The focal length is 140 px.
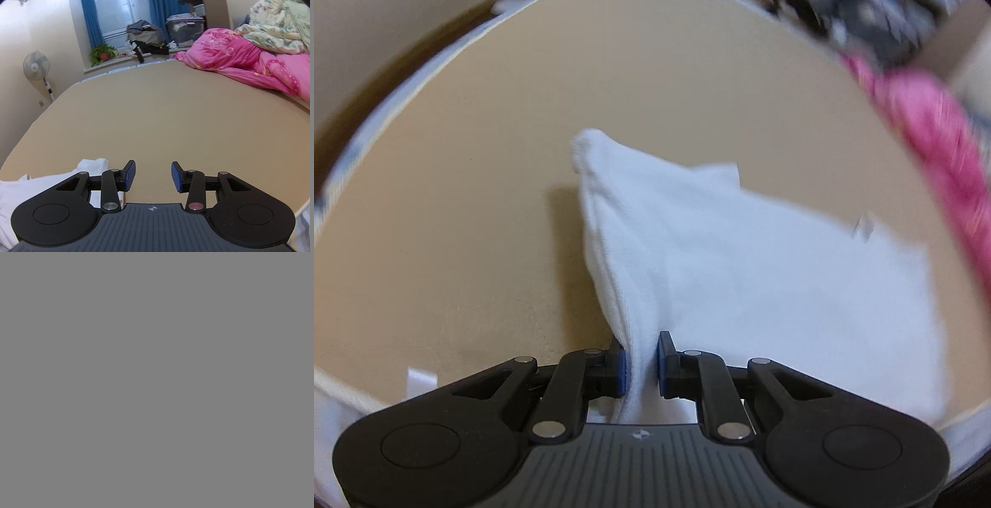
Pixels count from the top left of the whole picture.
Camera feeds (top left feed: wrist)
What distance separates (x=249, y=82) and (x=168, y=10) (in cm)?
233.9

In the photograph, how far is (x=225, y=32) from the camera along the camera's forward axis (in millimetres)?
863

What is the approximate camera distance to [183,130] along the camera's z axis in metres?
0.439

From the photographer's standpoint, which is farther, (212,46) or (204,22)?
(204,22)

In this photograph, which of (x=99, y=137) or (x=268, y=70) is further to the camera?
(x=268, y=70)

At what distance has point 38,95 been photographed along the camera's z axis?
167.7 cm

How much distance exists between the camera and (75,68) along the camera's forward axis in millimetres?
1802

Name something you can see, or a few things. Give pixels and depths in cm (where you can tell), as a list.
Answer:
- potted plant [102,53]: 205.7 cm
- pale floral blanket [277,25]
- standing fan [37,65]

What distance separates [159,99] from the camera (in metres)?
0.651

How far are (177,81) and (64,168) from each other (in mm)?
724

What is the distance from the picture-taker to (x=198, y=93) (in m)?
0.641

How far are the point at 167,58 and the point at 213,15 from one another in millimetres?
1062

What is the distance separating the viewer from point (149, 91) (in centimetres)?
74.9

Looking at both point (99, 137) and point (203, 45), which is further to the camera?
point (203, 45)

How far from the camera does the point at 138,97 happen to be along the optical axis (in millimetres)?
712

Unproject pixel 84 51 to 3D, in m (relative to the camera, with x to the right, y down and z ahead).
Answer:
(-1.123, -1.257, 1.878)

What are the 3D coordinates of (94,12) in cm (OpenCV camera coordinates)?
(-111.9, -214.8, 181.3)

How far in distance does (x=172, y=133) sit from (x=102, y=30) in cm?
273.3
